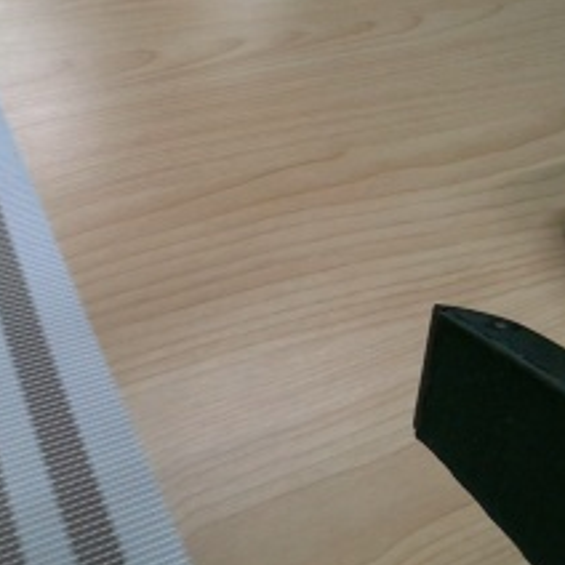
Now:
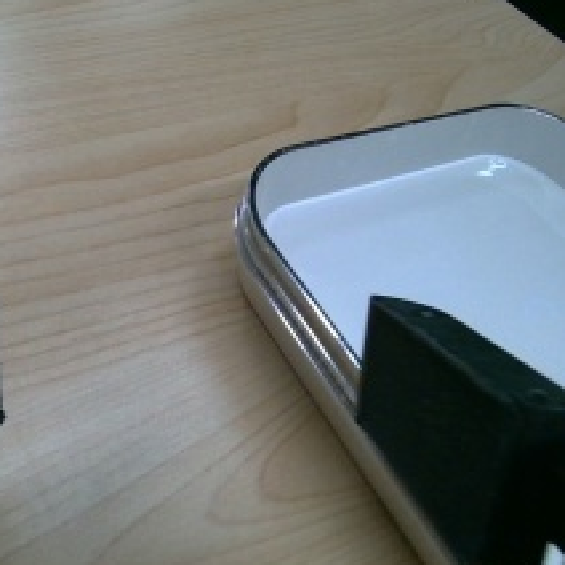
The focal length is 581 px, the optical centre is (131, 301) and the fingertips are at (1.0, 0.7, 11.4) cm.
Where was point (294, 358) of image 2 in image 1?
out of view
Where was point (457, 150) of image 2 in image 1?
out of view
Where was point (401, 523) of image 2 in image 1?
out of view
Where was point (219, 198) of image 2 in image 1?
[530, 182]
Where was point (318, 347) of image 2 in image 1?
out of view
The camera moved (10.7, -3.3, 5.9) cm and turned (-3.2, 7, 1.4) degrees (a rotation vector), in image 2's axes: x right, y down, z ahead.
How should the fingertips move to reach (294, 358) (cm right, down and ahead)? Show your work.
Same point in image 1: out of view, so can't triangulate
Depth by eye ≈ 15.7 cm
Right of the camera = (x - centre x) × depth / focal length = (294 - 131) × 15.7 / 581 = 4.4 cm
Down from the camera = (y - centre y) × depth / focal length = (358 - 301) × 15.7 / 581 = 1.5 cm
From the fingertips = (right, down, depth) - fingertips = (4.4, 1.5, 15.7) - (1.0, 0.7, 11.4) = (3.4, 0.8, 4.3) cm
Between the fingers? no
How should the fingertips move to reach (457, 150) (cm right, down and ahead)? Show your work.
Same point in image 1: out of view, so can't triangulate
Depth by eye ≈ 21.7 cm
Right of the camera = (x - centre x) × depth / focal length = (457 - 131) × 21.7 / 581 = 12.2 cm
Down from the camera = (y - centre y) × depth / focal length = (150 - 301) × 21.7 / 581 = -5.6 cm
From the fingertips = (right, down, depth) - fingertips = (12.2, -5.6, 21.7) - (1.0, 0.7, 11.4) = (11.2, -6.3, 10.3) cm
Between the fingers? no
